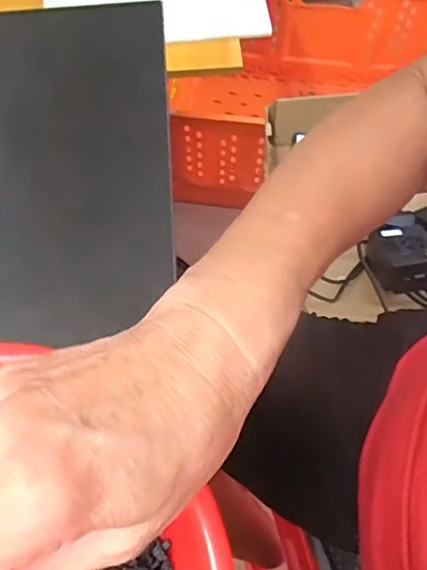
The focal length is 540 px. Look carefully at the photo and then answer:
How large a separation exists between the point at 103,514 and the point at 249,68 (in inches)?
53.07

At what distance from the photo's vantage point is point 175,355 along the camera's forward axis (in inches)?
7.40

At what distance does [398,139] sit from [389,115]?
0.014 m

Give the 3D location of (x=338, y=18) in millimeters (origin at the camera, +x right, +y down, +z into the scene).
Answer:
(275, -588, 1167)

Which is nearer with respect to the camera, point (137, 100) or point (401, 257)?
point (137, 100)

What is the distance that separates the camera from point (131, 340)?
0.195 m

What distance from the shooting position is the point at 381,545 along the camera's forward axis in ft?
1.184

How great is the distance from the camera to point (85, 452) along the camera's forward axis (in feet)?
0.515

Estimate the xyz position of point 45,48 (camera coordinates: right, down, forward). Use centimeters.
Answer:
(-12.8, -18.0, 39.4)

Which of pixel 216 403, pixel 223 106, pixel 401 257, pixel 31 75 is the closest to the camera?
pixel 216 403

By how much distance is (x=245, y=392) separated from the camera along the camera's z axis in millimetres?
195

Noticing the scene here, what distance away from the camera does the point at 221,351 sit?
0.192 meters

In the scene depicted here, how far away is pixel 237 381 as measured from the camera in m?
0.192

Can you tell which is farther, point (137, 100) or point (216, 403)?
point (137, 100)

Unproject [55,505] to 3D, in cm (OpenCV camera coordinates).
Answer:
(-4.3, 6.0, 14.8)

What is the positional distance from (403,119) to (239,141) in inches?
29.70

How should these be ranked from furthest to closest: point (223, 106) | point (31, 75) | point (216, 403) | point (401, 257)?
point (223, 106), point (401, 257), point (31, 75), point (216, 403)

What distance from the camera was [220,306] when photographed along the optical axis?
7.91 inches

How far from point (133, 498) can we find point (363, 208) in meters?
0.166

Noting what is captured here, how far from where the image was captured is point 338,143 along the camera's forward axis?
261 millimetres

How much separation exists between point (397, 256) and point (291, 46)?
789mm

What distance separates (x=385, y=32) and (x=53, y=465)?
127.3 centimetres

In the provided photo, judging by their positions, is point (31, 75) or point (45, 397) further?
point (31, 75)
